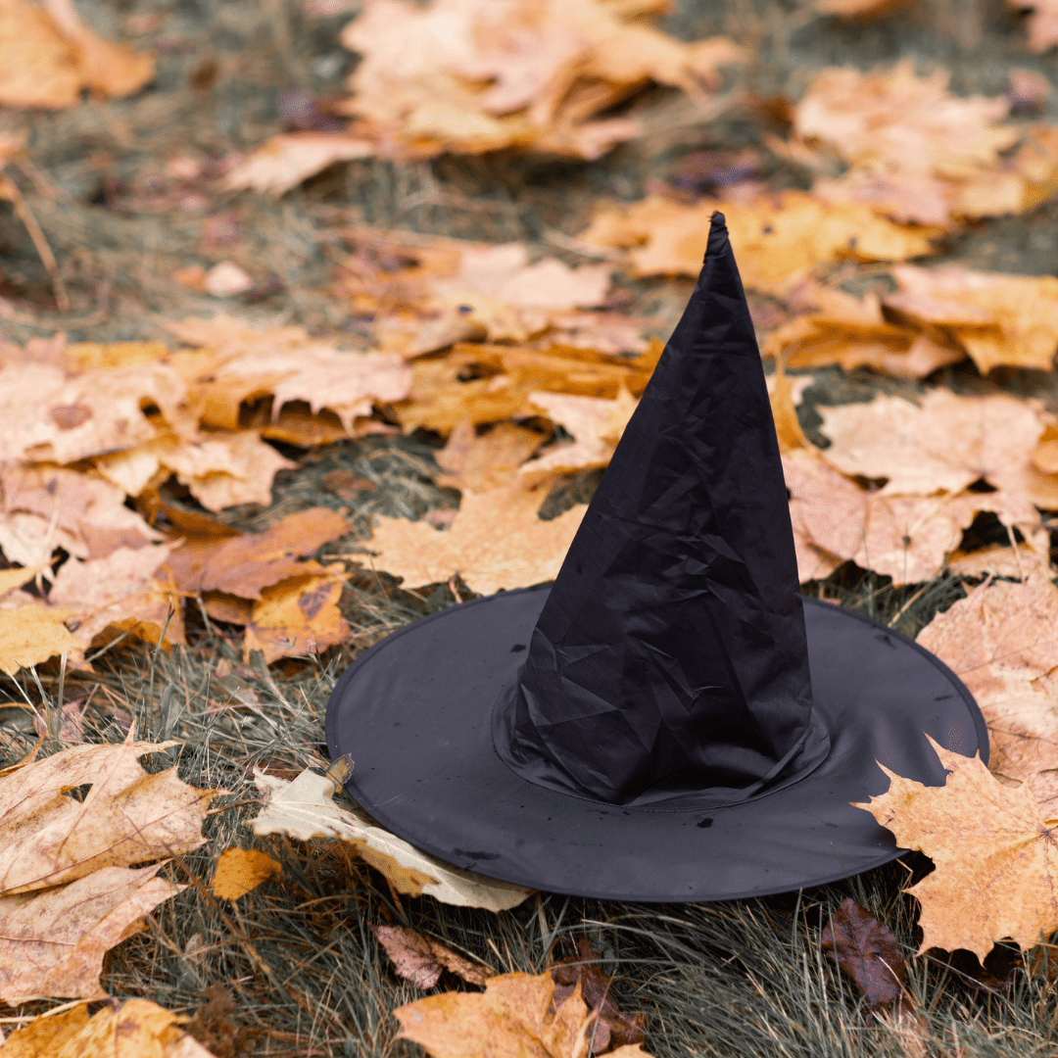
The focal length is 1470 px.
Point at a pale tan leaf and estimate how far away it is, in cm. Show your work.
Pixel: (373, 844)
Edge pixels: (255, 779), (515, 906)
Apparent size = √((515 − 255)² + (906 − 779)²) = 289 px
Real size ≈ 15.5 cm
Distance = focal length × real size / apparent size = 1470 × 15.5 / 289 = 78.8 cm
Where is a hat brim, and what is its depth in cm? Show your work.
Pixel: (634, 846)
Edge pixels: (332, 751), (983, 756)
Apparent size = √((983 − 332)² + (756 − 751)²) = 651 px
Real size ≈ 35.9 cm
Distance = focal length × real size / apparent size = 1470 × 35.9 / 651 = 81.1 cm
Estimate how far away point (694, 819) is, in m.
0.780
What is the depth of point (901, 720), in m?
0.844
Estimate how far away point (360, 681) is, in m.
0.894
